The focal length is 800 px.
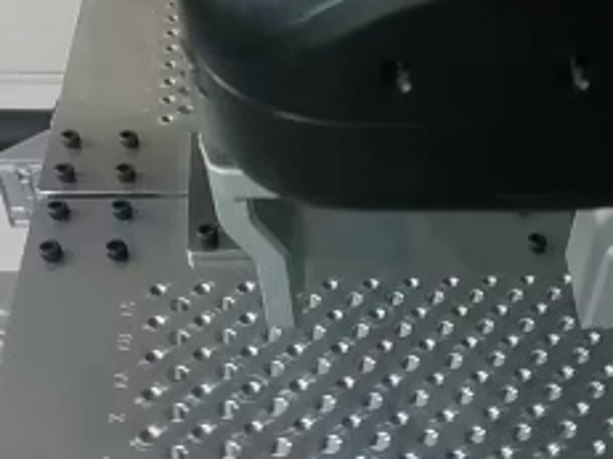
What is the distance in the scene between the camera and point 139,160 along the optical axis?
0.451m

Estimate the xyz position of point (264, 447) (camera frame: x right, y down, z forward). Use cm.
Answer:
(-1.7, 8.6, 31.6)

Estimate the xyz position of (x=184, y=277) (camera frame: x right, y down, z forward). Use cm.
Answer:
(-5.7, 2.3, 38.6)

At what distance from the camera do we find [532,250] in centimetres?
41.1

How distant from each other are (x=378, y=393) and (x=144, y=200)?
0.167m

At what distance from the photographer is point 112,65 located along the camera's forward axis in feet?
1.716

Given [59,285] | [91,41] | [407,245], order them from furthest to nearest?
1. [91,41]
2. [407,245]
3. [59,285]

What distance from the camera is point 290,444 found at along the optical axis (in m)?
0.317

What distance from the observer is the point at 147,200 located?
42.7 cm

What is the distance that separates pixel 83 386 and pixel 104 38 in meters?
0.285

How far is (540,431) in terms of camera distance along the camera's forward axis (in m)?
0.326

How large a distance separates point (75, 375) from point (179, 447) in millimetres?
57

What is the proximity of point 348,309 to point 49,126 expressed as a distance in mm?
257

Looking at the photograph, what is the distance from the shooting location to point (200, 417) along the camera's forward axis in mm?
326

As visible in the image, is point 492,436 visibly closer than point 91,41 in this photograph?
Yes

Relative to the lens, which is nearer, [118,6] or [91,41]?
[91,41]

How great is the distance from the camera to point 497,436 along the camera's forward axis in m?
0.323

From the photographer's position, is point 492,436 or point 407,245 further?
point 407,245

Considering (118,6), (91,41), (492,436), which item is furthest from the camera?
(118,6)

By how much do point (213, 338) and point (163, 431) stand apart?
0.052m

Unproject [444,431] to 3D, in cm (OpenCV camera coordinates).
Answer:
(5.7, 8.3, 32.4)

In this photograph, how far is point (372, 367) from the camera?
1.150 ft

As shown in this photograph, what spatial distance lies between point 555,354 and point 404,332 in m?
0.070
